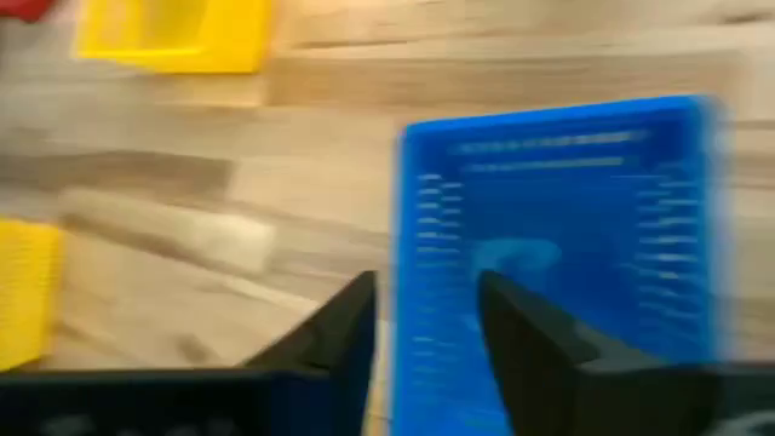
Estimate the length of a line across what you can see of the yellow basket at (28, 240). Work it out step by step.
Actual size ≈ 13.1 cm
Edges: (30, 224), (30, 361)
Size in the image = 361 - 224 = 137 px
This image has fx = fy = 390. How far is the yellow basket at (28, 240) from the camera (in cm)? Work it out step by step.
Depth = focal length · actual size / size in the image = 390 · 13.1 / 137 = 37.3 cm
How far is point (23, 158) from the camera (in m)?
0.472
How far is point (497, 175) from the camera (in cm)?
22.0
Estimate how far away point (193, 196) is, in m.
0.338
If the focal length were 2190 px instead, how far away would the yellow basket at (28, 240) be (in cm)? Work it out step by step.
Depth = focal length · actual size / size in the image = 2190 · 13.1 / 137 = 209.4 cm
